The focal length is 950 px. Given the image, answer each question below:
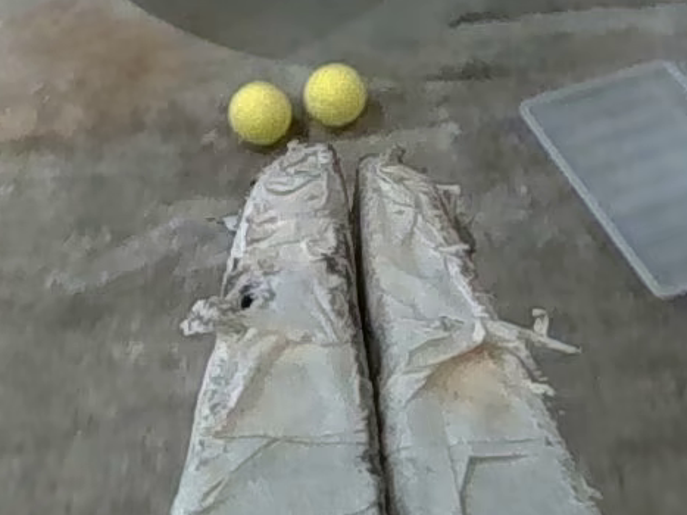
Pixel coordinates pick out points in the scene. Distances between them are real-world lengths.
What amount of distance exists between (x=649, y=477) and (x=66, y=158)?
0.669 m

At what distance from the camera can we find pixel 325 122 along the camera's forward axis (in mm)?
1019

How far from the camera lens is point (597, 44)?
1.111 meters

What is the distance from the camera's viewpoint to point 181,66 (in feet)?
3.667

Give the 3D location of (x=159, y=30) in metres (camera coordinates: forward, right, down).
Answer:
(1.162, -0.231, -0.280)

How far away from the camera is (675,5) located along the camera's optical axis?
3.773ft

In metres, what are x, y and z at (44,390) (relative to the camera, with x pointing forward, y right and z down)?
(0.855, -0.276, 0.123)

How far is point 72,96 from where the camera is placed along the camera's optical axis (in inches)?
43.16

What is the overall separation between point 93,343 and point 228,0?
514mm

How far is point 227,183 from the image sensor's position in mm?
996

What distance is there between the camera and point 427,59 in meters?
1.106

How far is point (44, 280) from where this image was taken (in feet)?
3.058

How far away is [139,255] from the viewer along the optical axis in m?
0.947

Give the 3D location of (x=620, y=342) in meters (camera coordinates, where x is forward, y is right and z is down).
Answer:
(0.869, 0.242, 0.076)
